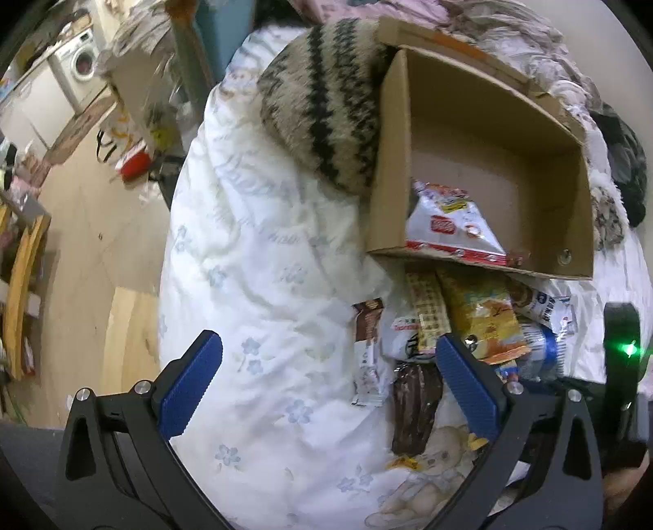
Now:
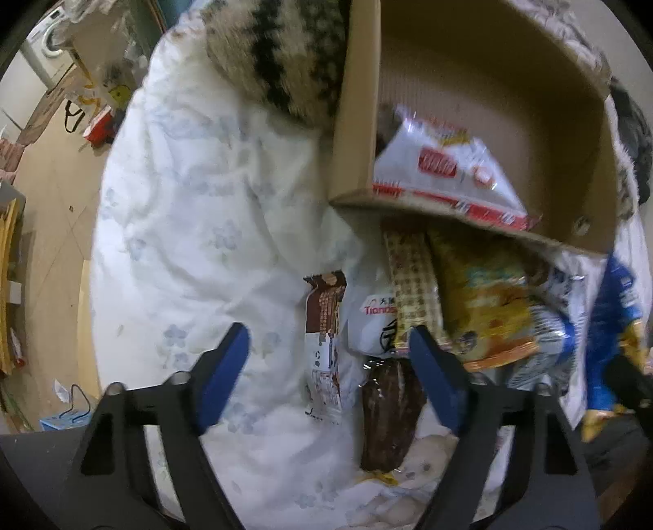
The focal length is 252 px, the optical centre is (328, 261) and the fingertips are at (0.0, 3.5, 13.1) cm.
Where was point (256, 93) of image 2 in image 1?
[311, 165]
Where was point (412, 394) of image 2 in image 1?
[430, 391]
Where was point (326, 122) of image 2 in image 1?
[364, 191]
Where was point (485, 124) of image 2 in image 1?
[482, 182]
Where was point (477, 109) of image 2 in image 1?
[475, 170]
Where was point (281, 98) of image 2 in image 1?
[331, 171]
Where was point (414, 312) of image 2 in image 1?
[430, 325]
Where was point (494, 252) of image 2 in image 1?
[484, 281]
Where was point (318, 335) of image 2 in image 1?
[365, 342]
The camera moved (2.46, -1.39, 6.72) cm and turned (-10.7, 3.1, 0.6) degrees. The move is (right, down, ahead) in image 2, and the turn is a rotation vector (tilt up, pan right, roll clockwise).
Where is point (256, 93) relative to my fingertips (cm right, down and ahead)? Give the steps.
In image 1: (311, 165)
Lens distortion: too large to triangulate
Depth by eye ≈ 16.4 cm
Right of the camera ≈ -5.7 cm
Down from the camera ≈ -13.5 cm
Offset = (right, down, depth) − fingertips = (-5.7, -13.5, 16.4) − (0.0, 3.5, 13.1) = (-5.7, -17.0, 3.3) cm
Would the fingertips close on that exact spot? no
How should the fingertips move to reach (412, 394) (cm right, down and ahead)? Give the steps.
In image 1: (430, 391)
Lens distortion: too large to triangulate
Depth by eye ≈ 14.9 cm
Right of the camera ≈ 5.8 cm
Down from the camera ≈ 9.2 cm
Offset = (right, down, depth) − fingertips = (5.8, 9.2, 14.9) − (0.0, 3.5, 13.1) = (5.8, 5.7, 1.8) cm
Would the fingertips close on that exact spot? no
